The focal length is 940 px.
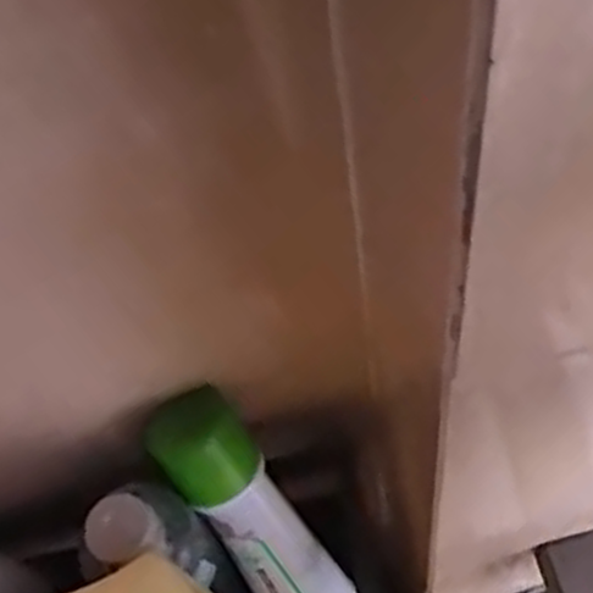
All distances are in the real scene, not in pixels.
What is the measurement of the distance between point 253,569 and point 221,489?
0.071 meters

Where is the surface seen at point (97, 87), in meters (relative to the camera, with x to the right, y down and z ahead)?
(-0.074, -0.078, 0.352)

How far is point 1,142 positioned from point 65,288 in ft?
0.321

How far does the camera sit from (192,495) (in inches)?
17.02

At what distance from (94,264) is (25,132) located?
0.300 ft

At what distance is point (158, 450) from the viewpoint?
43.8cm

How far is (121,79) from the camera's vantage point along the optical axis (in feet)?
1.170

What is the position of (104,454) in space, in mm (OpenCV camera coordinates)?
(-98, 81, 496)

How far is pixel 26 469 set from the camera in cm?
48.7

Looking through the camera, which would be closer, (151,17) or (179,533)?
(151,17)

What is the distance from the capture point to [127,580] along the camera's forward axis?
349 mm

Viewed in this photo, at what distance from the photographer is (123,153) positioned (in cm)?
39.0

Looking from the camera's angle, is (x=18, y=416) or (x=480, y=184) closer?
(x=480, y=184)

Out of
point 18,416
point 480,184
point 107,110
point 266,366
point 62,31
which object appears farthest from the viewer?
point 266,366

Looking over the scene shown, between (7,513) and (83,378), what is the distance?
0.093 m

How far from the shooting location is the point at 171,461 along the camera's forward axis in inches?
16.92

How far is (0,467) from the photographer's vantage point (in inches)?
18.96

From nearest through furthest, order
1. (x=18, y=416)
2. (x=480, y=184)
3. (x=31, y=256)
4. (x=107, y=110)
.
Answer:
(x=480, y=184) → (x=107, y=110) → (x=31, y=256) → (x=18, y=416)

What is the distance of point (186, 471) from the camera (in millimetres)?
426

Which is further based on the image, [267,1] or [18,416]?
[18,416]

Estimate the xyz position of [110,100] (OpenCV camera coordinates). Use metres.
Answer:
(-0.071, -0.076, 0.363)

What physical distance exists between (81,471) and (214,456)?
0.344ft

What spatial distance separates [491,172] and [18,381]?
353mm
